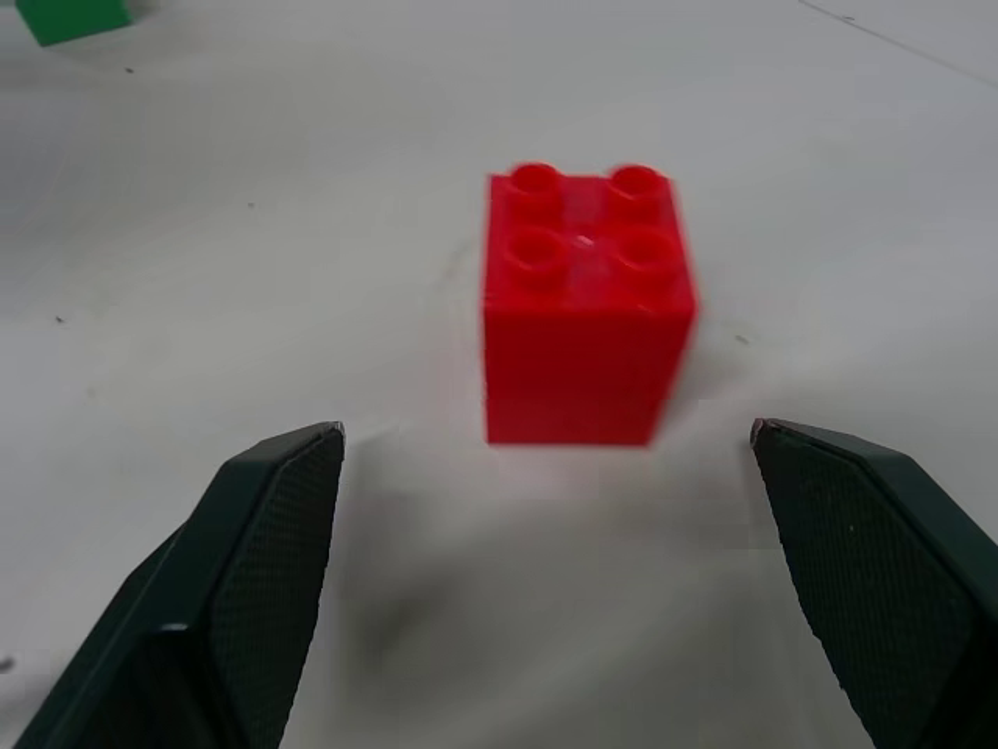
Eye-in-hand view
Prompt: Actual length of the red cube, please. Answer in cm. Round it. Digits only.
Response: 4

